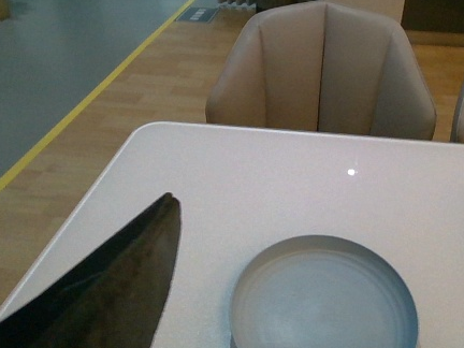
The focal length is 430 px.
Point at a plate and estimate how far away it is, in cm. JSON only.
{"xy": [323, 307], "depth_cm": 47.6}
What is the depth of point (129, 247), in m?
0.078
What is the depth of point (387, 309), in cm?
47.3
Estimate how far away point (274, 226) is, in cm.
59.9
